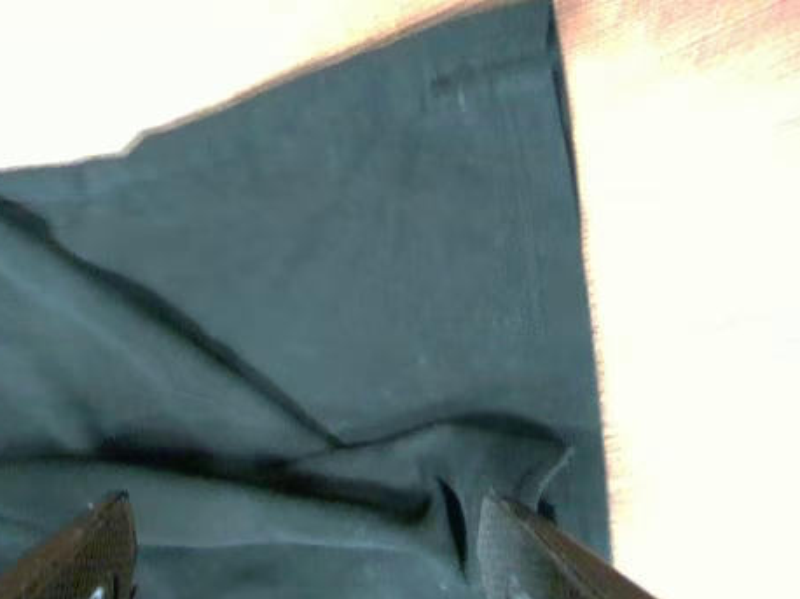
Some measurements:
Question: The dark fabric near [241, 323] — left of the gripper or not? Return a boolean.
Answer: True

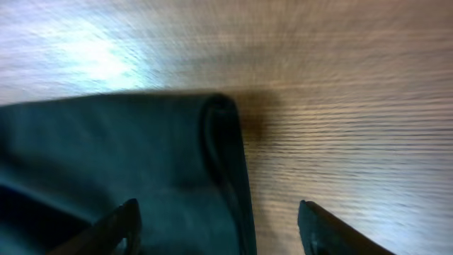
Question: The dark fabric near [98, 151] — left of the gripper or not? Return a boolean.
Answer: True

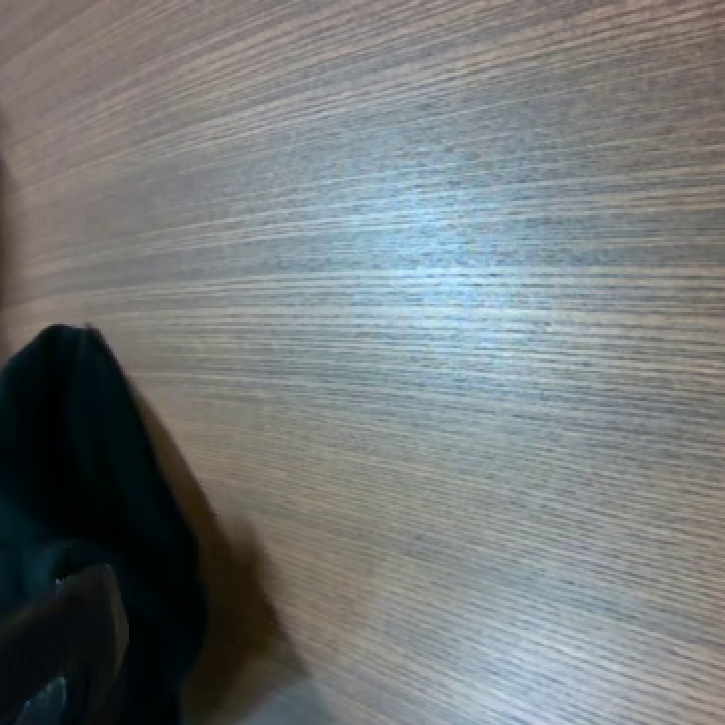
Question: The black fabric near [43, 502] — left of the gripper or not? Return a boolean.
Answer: True

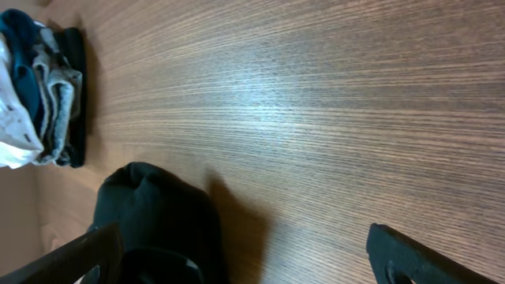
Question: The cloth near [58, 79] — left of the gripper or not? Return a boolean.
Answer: True

